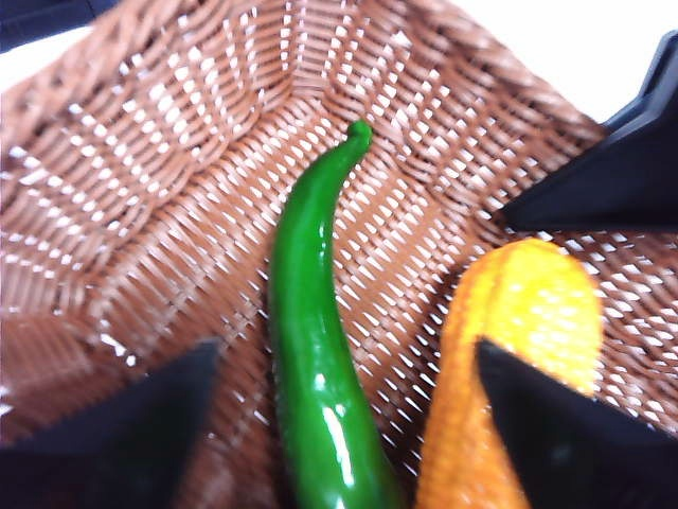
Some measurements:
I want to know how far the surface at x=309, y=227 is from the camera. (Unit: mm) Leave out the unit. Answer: 177
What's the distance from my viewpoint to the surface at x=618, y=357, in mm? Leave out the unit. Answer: 215
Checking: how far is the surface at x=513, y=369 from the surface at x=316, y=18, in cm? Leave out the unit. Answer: 16
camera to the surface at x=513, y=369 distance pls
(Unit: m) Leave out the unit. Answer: 0.11
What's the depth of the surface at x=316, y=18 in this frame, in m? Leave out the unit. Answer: 0.19
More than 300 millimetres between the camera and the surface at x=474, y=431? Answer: No.
